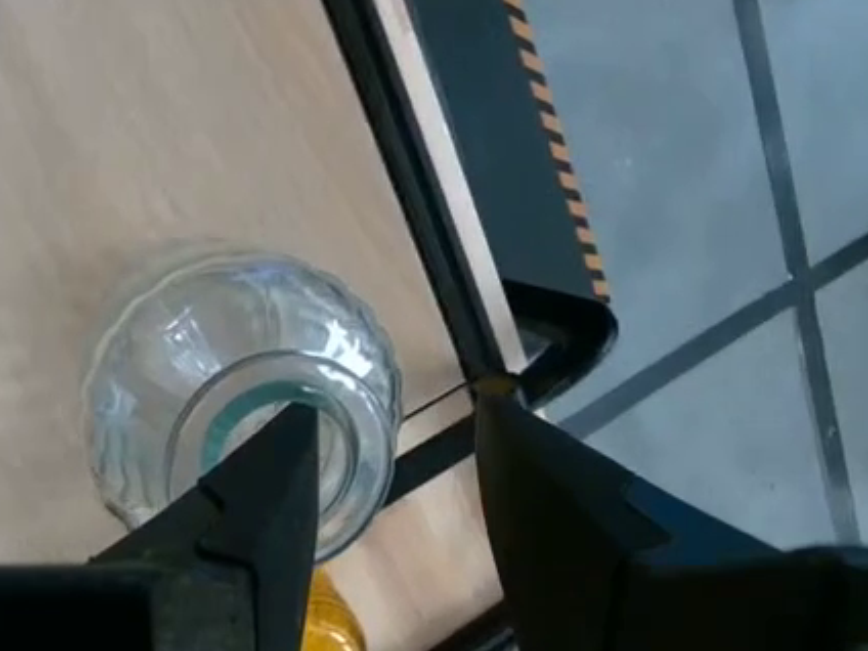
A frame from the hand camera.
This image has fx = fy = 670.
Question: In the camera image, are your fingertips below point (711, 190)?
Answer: yes

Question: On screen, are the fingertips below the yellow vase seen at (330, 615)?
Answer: no

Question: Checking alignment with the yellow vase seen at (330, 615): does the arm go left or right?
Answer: left

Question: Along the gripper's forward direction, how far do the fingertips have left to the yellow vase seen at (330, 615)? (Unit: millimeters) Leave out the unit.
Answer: 131

